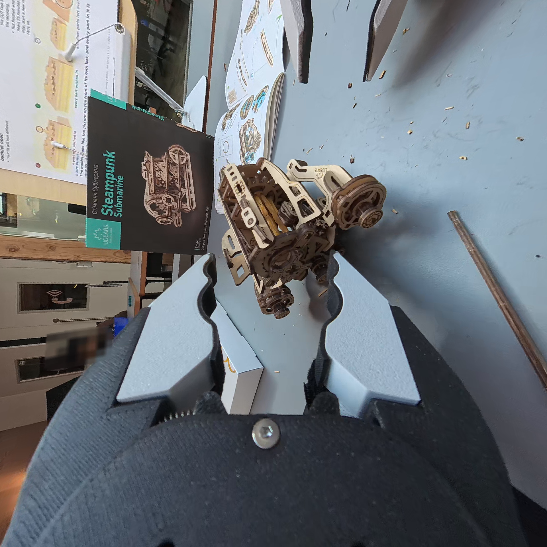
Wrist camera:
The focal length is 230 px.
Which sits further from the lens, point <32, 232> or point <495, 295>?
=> point <32, 232>
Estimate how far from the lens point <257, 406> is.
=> approximately 10.5 inches
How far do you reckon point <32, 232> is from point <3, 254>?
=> approximately 69.1 inches
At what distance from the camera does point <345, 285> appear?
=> approximately 4.0 inches
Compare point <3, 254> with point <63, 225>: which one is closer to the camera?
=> point <3, 254>
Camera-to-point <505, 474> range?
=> approximately 1.9 inches
